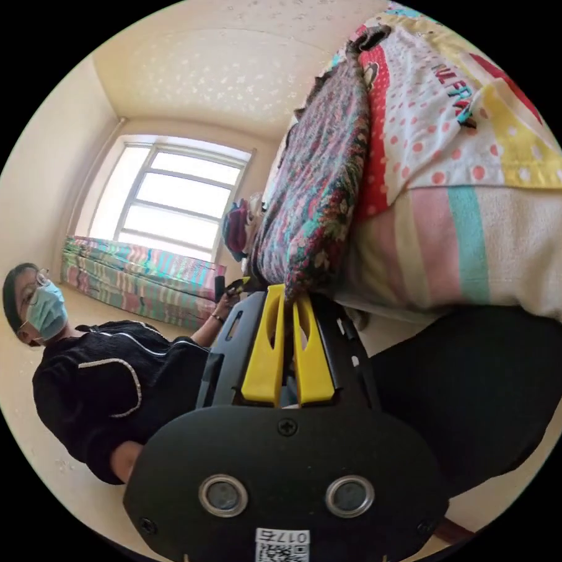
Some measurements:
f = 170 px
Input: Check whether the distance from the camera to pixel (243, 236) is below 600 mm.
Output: No
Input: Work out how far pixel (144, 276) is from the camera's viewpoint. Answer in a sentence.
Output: Pixel (144, 276) has a depth from the camera of 1464 mm.
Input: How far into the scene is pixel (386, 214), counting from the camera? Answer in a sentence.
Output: In this image, the depth of pixel (386, 214) is roughly 124 mm.
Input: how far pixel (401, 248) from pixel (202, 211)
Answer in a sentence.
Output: The distance separating pixel (401, 248) and pixel (202, 211) is roughly 2237 mm.
